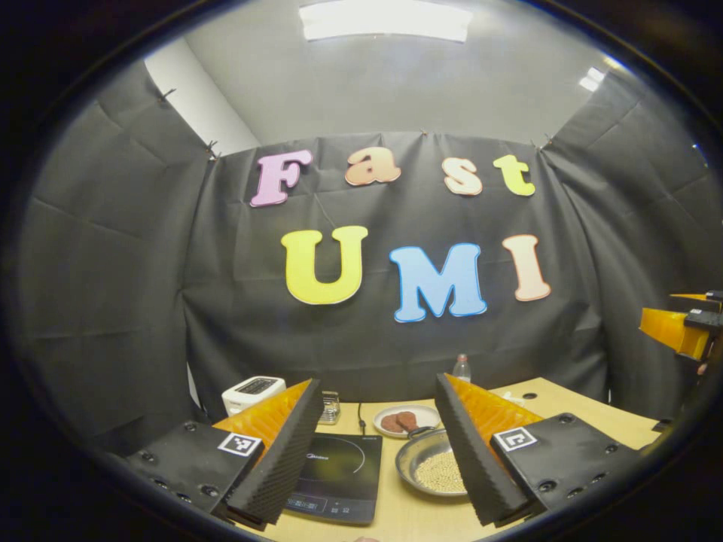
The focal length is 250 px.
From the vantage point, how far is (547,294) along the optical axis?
2.611 ft

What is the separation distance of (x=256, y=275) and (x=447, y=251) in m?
0.793

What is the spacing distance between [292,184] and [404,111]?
2.053 meters

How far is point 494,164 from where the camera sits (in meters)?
1.007

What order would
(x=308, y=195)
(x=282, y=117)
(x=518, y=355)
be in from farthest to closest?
(x=282, y=117) → (x=308, y=195) → (x=518, y=355)

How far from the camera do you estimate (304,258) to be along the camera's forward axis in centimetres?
93.9

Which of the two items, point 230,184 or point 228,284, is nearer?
point 228,284

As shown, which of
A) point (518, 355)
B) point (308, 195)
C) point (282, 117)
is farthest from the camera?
point (282, 117)

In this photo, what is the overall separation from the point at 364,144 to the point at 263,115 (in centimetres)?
221.0

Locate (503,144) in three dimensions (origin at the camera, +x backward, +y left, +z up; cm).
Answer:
(-104.3, -81.8, 85.4)

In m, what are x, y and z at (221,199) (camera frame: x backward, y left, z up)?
(-1.052, 0.735, 0.426)

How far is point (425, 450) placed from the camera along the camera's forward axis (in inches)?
15.70

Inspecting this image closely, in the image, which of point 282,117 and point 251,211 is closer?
point 251,211

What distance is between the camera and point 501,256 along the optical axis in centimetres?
88.6

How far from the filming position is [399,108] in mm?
2085

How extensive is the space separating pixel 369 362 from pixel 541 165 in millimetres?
1472

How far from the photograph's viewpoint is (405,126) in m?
2.304

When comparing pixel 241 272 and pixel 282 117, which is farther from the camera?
pixel 282 117

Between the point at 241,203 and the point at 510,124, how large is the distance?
2823 millimetres

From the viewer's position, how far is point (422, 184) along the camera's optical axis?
1008mm

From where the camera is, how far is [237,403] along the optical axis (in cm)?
48.5

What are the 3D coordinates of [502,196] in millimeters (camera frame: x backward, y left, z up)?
(-961, -671, 409)

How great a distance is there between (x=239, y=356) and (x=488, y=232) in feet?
3.982
